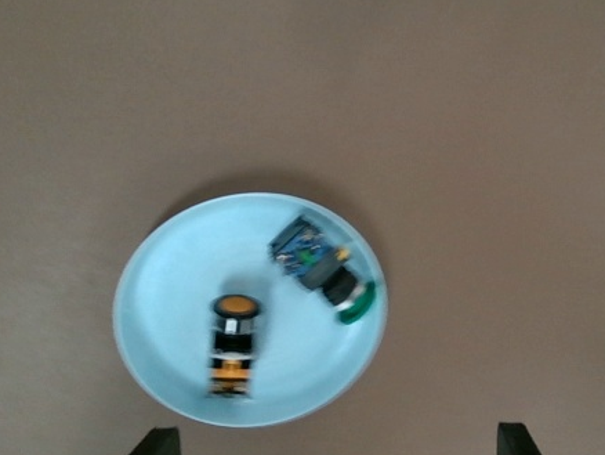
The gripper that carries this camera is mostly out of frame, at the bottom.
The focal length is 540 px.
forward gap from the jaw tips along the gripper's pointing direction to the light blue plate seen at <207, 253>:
21 centimetres
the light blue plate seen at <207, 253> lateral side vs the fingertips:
Left
